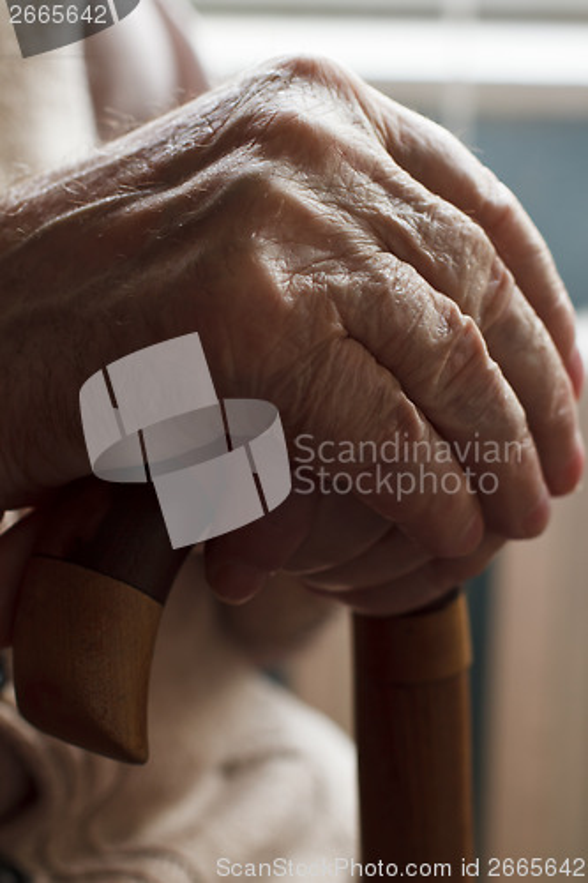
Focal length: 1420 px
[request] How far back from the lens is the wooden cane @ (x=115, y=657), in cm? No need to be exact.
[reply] By my estimate, the wooden cane @ (x=115, y=657) is 26 centimeters from the camera.
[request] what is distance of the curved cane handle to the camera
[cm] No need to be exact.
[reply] The curved cane handle is at a depth of 26 centimeters.
